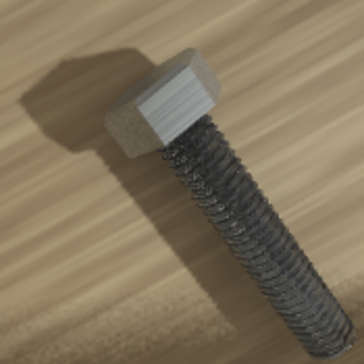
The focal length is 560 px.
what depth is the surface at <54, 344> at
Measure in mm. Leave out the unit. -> 156
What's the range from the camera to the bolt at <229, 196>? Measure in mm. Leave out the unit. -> 143
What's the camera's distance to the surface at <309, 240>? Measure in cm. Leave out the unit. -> 17.2
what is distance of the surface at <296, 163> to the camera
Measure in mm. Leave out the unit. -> 167
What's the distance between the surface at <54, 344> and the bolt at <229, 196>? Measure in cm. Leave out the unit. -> 6.6
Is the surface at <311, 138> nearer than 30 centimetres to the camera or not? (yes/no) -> Yes.
